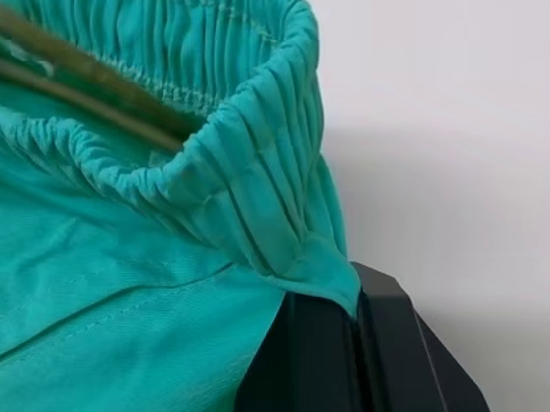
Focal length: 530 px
> Pixel column 176, row 404 is how far from the camera? In centimetres, please.
8.7 cm.
> Under 20 cm from the camera, pixel column 65, row 247?
Yes.
> Along the viewing direction, how far away is pixel column 31, row 313? In centimetres, please.
10.3 cm.
> Give the depth of pixel column 94, row 302 relative to the camera. In centimetres, please.
10.0 cm.
> What's the distance to pixel column 32, row 262 from the camera position? In centimetres, please.
10.7 cm.
> Can you tell how far pixel column 133, row 36 is from the camera? In centimetres, please.
10.0 cm.
